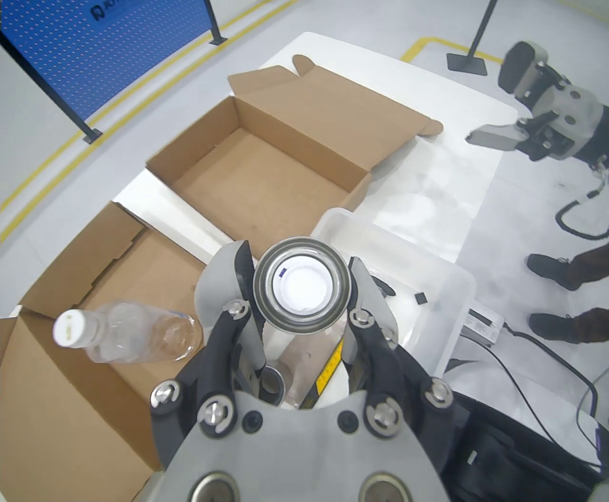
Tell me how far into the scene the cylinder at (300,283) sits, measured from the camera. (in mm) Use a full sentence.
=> The picture puts the cylinder at (300,283) at a depth of 100 millimetres.
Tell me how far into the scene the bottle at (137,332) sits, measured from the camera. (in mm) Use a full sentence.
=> The picture puts the bottle at (137,332) at a depth of 211 millimetres.
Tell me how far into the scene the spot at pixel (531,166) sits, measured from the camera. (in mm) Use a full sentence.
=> The picture puts the spot at pixel (531,166) at a depth of 1233 millimetres.
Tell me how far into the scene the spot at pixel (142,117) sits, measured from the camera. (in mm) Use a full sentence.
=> The picture puts the spot at pixel (142,117) at a depth of 1775 millimetres.
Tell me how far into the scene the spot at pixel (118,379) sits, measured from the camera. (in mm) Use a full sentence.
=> The picture puts the spot at pixel (118,379) at a depth of 314 millimetres.
